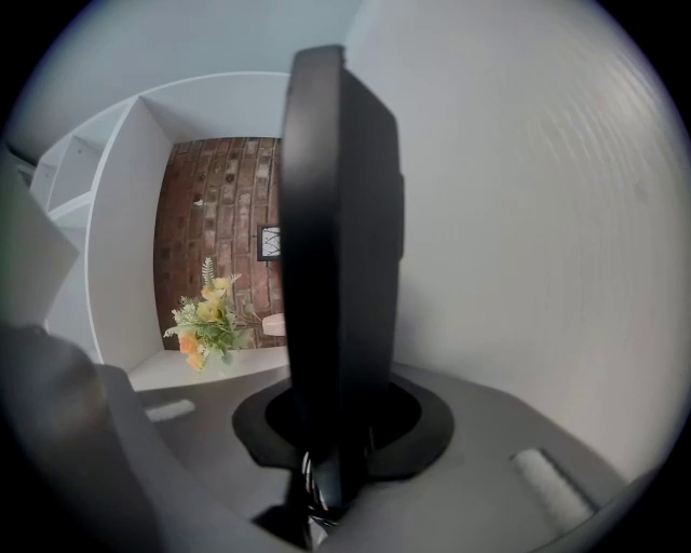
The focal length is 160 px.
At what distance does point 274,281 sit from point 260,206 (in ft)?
0.847

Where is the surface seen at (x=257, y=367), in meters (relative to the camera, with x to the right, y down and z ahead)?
(-0.206, 0.211, 0.323)

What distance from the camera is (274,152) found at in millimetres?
495

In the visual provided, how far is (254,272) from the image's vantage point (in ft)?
1.618

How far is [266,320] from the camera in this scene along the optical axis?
0.339m

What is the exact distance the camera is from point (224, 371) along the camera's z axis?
0.803 ft

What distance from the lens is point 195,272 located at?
423 millimetres

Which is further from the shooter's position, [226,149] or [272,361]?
[226,149]

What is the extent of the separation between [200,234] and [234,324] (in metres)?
0.391

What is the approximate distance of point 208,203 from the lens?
0.429 meters

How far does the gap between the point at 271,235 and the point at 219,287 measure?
0.195 m

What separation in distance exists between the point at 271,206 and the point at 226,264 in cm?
24.2

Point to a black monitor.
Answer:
(340, 271)

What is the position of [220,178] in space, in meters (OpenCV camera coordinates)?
(-0.438, -0.341, 0.437)

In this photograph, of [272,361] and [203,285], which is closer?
[272,361]

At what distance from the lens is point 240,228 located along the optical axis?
1.550ft

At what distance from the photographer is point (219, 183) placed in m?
0.436

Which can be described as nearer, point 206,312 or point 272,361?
point 206,312
